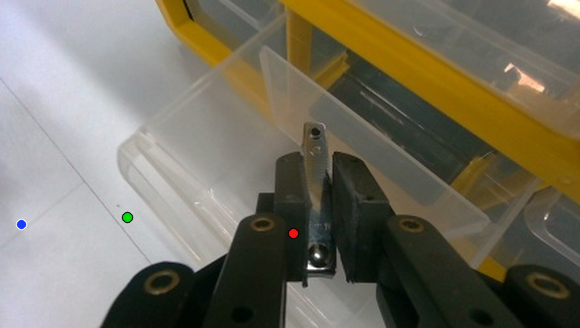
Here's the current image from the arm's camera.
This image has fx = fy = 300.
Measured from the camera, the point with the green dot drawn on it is 0.206 m away.
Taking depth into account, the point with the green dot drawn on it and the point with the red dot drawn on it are 0.173 m apart.
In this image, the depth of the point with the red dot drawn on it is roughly 0.078 m.
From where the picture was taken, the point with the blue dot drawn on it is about 0.206 m away.
